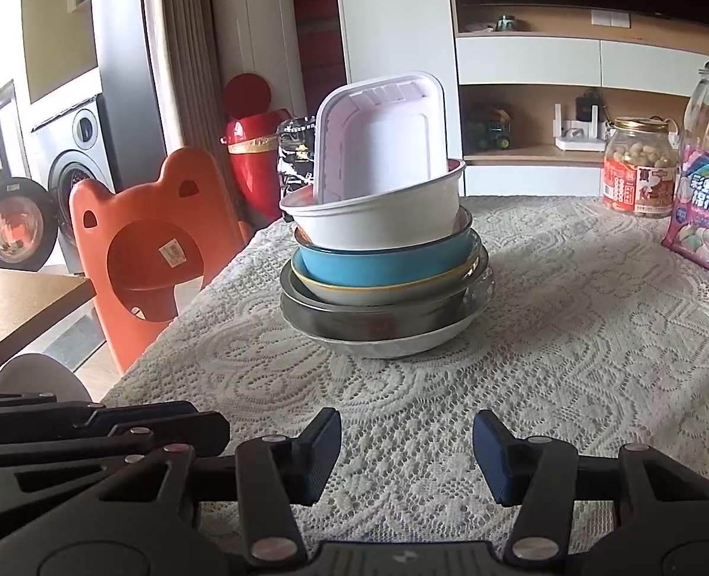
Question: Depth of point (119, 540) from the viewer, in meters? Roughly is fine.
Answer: 0.05 meters

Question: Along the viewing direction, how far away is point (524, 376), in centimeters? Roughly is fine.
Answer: 30 centimeters

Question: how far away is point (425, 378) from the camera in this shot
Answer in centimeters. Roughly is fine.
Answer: 32 centimeters

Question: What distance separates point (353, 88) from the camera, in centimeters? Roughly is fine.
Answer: 37 centimeters

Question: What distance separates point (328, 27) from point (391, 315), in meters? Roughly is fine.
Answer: 1.89 meters

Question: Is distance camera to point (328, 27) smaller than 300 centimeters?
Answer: yes

